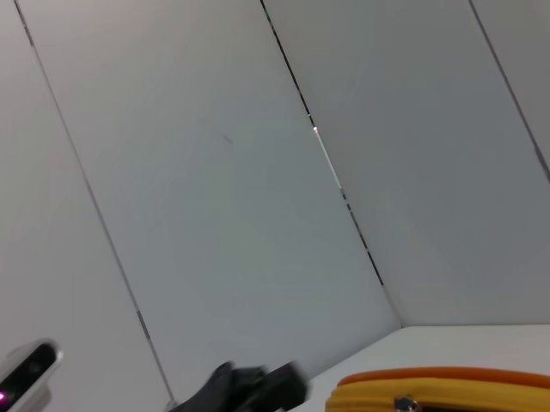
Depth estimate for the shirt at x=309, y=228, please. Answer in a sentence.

I don't see the shirt anywhere in the frame.

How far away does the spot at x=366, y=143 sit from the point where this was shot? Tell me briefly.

Roughly 86.3cm.

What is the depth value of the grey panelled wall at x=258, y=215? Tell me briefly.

90.3cm or so.

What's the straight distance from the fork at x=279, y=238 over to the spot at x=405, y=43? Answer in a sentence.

This photo doesn't show any fork.

